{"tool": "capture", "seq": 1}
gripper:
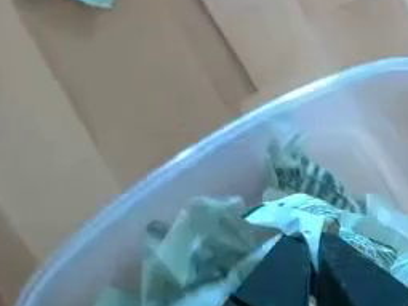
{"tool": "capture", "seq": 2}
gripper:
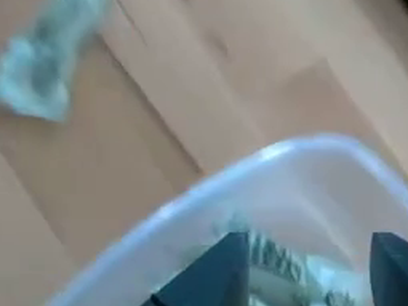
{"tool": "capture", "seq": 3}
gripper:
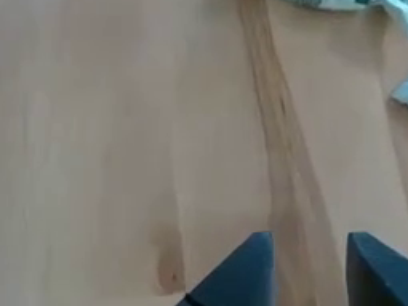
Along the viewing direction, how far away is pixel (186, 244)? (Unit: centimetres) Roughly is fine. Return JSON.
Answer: {"result_cm": 17}
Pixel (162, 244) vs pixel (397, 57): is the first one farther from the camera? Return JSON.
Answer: {"result": false}
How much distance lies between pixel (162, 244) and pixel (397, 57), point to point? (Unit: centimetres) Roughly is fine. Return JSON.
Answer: {"result_cm": 13}
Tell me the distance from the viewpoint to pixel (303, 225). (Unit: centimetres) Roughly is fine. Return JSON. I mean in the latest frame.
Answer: {"result_cm": 18}
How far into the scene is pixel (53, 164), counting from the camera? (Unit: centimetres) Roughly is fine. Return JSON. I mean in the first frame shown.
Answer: {"result_cm": 16}
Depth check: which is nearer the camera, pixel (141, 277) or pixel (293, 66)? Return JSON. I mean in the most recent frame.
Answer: {"result": "pixel (141, 277)"}
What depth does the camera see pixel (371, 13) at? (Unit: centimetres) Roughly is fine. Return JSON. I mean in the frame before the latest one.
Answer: {"result_cm": 24}
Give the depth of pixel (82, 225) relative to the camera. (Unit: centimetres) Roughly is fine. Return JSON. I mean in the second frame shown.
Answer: {"result_cm": 19}
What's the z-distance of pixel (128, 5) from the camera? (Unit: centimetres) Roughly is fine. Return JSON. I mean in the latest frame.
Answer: {"result_cm": 20}
